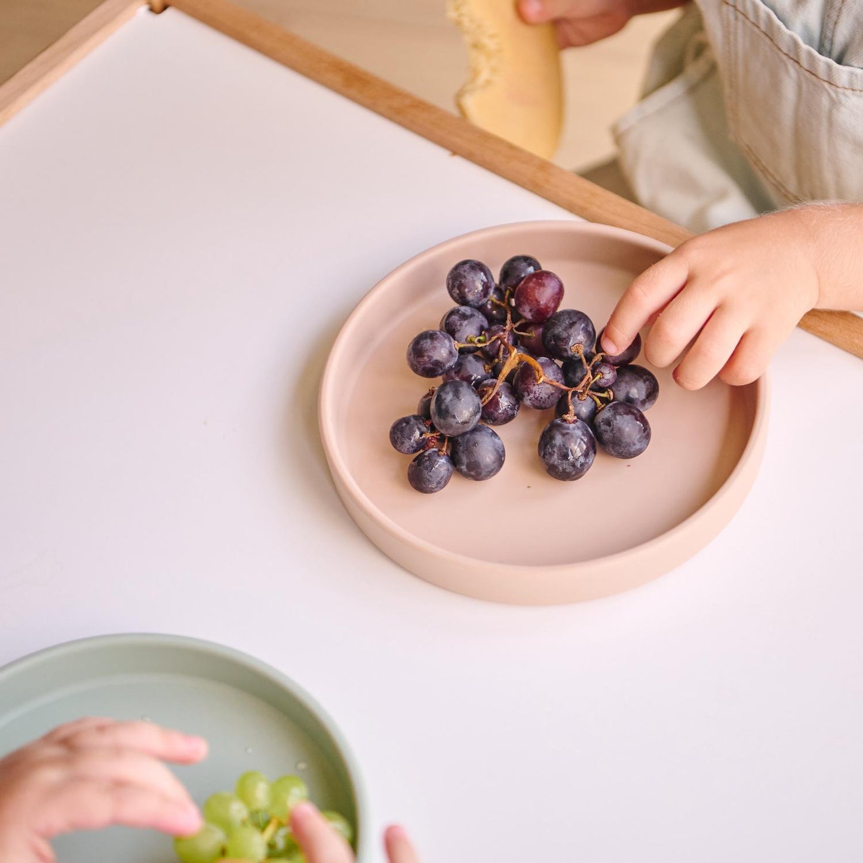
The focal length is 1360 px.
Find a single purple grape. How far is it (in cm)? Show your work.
Position in the image: (567, 449)
Edge pixels: (565, 419), (568, 480)
Size in the image = √((568 − 565)² + (480 − 419)²) = 61 px
True size ≈ 2.5 cm
Depth = focal length × true size / size in the image = 1360 × 2.5 / 61 = 55.7 cm
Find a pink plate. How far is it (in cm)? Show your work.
Position in the image: (523, 498)
Edge pixels: (326, 370), (733, 512)
Size in the image = √((733 − 326)² + (512 − 370)²) = 431 px
True size ≈ 17.9 cm
Depth = focal length × true size / size in the image = 1360 × 17.9 / 431 = 56.5 cm
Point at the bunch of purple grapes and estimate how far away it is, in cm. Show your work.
Position in the image: (519, 374)
Edge pixels: (418, 374), (653, 379)
Size in the image = √((653 − 418)² + (379 − 374)²) = 235 px
True size ≈ 9.9 cm
Depth = focal length × true size / size in the image = 1360 × 9.9 / 235 = 57.3 cm
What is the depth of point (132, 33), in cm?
74.8
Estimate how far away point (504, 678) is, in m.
0.53
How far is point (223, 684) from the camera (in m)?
0.53
